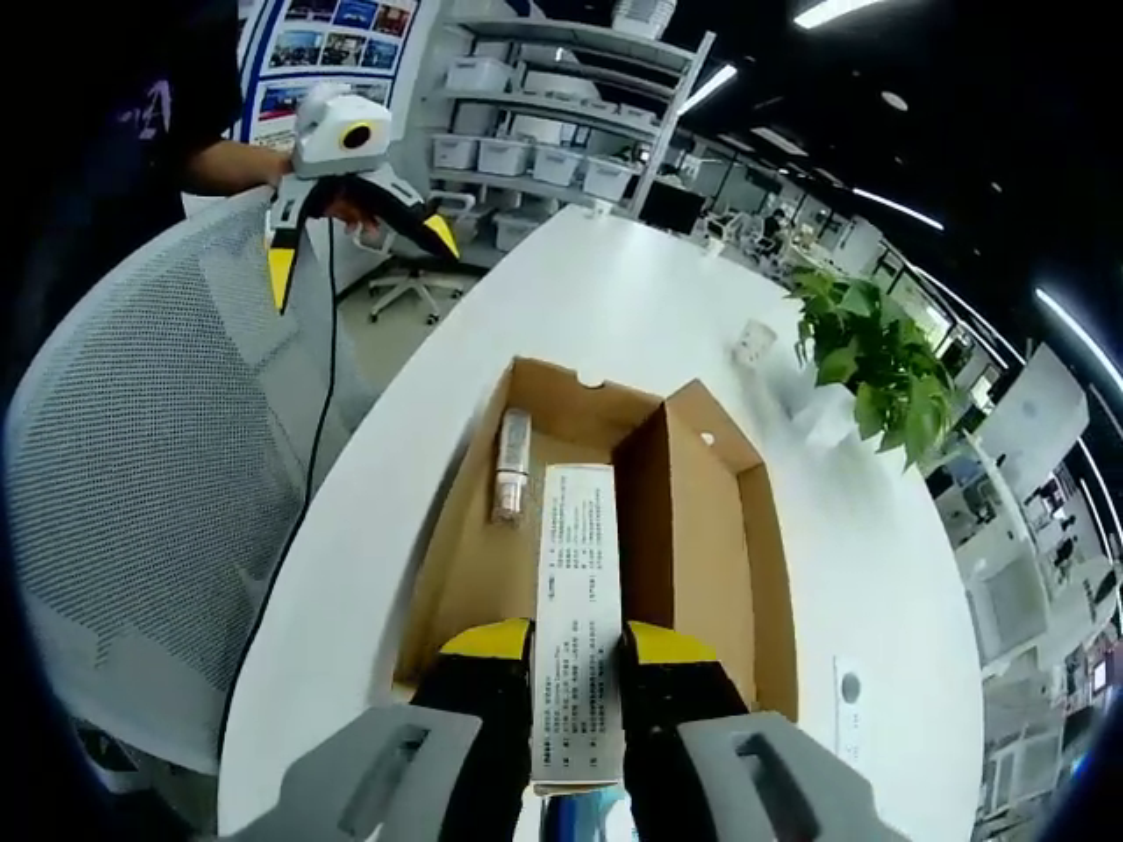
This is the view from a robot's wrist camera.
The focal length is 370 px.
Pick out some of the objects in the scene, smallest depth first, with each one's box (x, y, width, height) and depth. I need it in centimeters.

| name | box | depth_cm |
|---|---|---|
| brown cardboard box | [397, 358, 401, 363] | 27.6 |
| white plastic bin | [433, 133, 46, 37] | 158.3 |
| white plastic bin | [477, 139, 53, 38] | 162.8 |
| white plastic bin | [532, 146, 52, 40] | 172.2 |
| white plastic bin | [583, 158, 50, 44] | 174.4 |
| metal storage shelf | [430, 168, 165, 39] | 175.4 |
| gray mesh chair | [363, 139, 123, 186] | 182.4 |
| white plastic bin | [495, 214, 47, 39] | 208.7 |
| black monitor | [639, 181, 66, 54] | 218.0 |

